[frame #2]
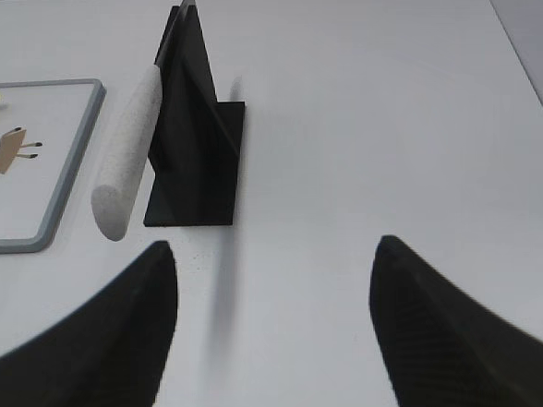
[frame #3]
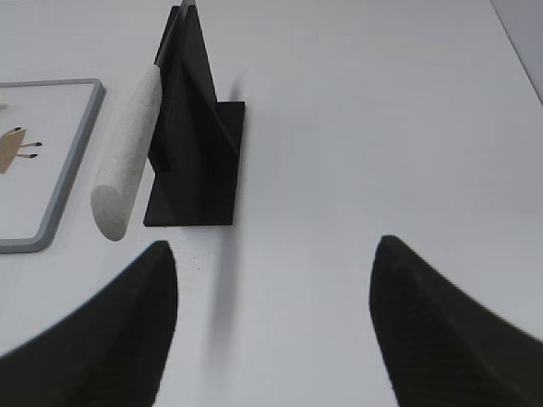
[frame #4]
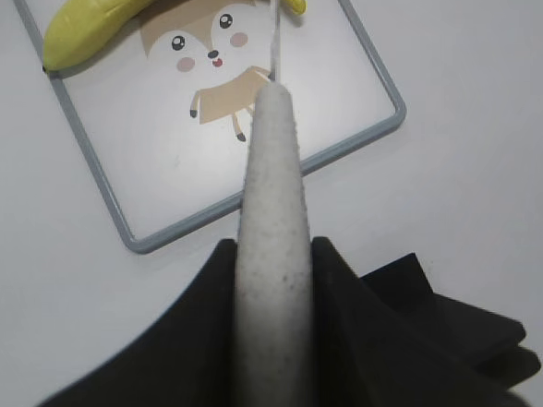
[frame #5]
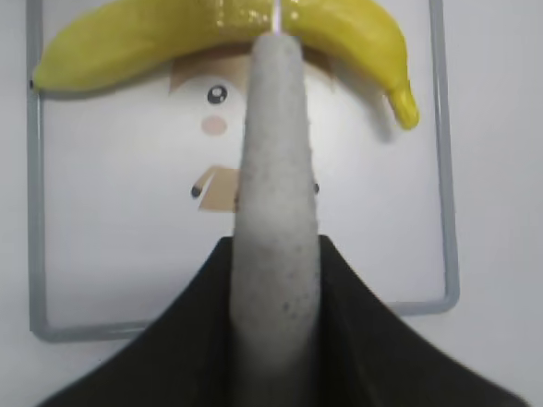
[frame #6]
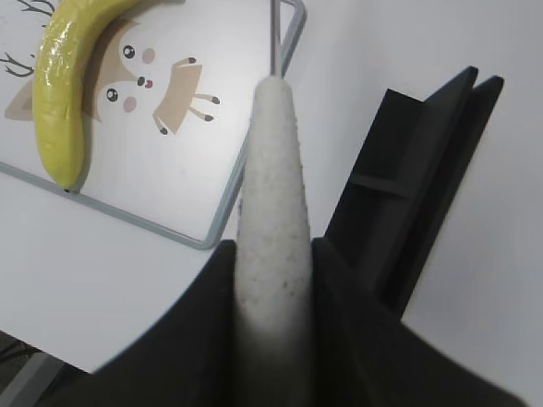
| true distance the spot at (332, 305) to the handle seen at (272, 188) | 32 millimeters |
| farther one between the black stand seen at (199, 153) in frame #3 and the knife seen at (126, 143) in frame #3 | The black stand |
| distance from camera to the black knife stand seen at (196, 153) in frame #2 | 395 millimeters |
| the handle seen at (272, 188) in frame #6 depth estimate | 107 millimeters |
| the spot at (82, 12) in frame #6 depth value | 347 millimeters |
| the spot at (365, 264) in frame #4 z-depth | 324 millimeters |
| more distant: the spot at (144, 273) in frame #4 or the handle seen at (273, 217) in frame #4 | The spot at (144, 273) in frame #4 |
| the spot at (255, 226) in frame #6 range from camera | 103 millimeters |
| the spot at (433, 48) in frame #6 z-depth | 355 millimeters |
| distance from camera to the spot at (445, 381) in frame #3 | 78 millimeters |
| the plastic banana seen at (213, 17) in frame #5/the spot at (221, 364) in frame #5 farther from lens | The plastic banana seen at (213, 17) in frame #5 |
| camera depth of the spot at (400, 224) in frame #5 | 247 millimeters |
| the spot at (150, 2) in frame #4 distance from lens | 317 millimeters |
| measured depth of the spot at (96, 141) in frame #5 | 232 millimeters |
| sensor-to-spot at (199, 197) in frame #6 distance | 375 millimeters |
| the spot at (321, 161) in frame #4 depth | 321 millimeters |
